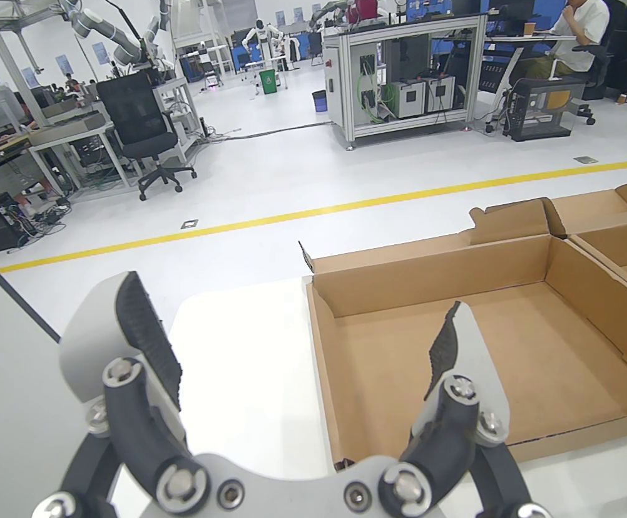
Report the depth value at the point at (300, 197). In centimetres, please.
235
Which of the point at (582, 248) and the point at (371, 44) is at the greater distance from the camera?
point at (371, 44)
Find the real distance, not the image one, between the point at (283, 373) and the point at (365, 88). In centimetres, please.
313
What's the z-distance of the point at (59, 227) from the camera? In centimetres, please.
269
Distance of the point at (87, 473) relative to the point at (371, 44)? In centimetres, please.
335
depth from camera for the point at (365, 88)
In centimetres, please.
291
